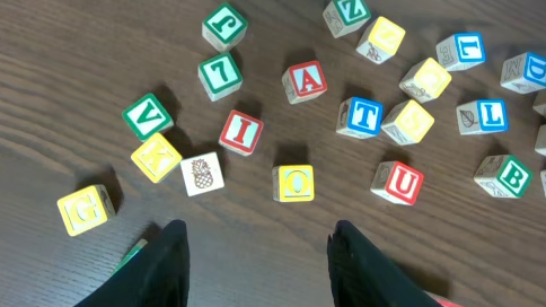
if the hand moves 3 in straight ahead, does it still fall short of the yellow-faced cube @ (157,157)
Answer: Yes
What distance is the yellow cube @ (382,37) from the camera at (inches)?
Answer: 14 in
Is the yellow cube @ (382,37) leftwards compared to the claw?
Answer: No
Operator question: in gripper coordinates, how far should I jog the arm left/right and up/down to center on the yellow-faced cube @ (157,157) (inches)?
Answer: Left by 3 in, then down by 4 in
